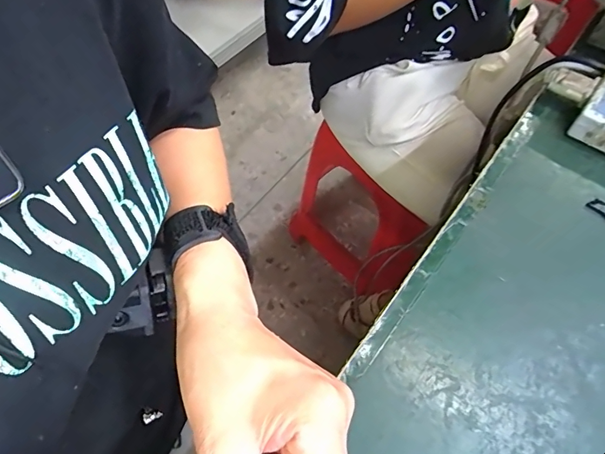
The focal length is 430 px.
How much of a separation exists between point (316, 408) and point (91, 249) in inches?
4.67

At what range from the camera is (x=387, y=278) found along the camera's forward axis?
2.985 ft

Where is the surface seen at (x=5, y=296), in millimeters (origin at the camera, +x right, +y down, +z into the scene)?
(-115, 27, 163)

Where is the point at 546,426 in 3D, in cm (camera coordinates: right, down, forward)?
(15.3, 12.5, 26.8)

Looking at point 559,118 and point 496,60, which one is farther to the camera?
point 496,60

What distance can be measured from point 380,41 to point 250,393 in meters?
0.542

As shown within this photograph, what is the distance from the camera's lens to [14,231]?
0.164 meters

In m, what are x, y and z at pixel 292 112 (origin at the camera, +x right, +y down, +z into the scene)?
(-0.032, -0.367, 1.405)

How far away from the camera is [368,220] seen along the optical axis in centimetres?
117.9

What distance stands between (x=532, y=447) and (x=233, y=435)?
0.640 feet

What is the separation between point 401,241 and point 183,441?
1.874ft

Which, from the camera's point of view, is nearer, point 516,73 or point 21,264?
point 21,264

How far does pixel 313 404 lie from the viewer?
0.175 meters

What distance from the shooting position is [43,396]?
191 mm

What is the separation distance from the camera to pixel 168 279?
25.7 cm

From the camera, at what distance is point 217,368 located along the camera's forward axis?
7.50 inches

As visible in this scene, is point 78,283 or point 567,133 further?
point 567,133

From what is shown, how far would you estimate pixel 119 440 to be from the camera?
0.278 m

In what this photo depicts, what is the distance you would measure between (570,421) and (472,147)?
16.66 inches

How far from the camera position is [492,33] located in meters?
0.558

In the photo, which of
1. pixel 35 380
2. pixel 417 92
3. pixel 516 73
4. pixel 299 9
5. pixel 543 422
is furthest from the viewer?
pixel 516 73

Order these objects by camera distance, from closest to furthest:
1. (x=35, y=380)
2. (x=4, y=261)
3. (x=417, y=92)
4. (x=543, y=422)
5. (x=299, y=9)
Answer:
(x=4, y=261) < (x=35, y=380) < (x=543, y=422) < (x=299, y=9) < (x=417, y=92)

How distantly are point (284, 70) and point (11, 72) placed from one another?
136.2 centimetres
